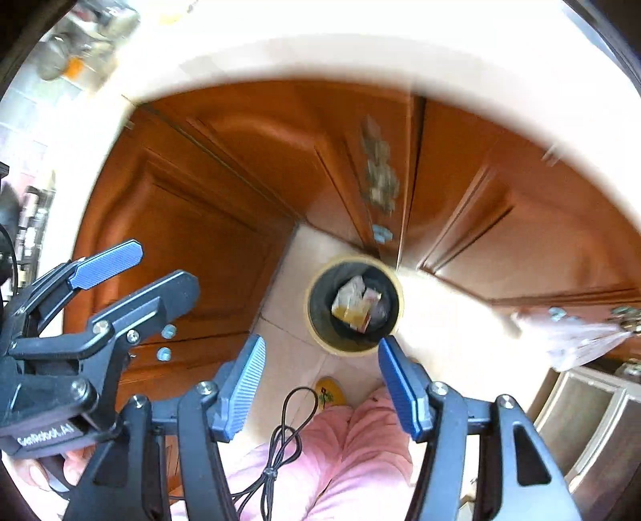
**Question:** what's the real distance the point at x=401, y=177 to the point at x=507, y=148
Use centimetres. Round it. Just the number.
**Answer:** 11

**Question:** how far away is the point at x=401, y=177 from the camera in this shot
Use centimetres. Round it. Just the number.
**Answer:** 20

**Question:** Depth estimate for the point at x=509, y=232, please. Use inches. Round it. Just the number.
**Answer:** 8

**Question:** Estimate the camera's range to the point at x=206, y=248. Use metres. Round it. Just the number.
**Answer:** 0.50

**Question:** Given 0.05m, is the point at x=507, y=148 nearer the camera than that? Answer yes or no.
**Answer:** no

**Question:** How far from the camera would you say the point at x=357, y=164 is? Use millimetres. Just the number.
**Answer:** 218

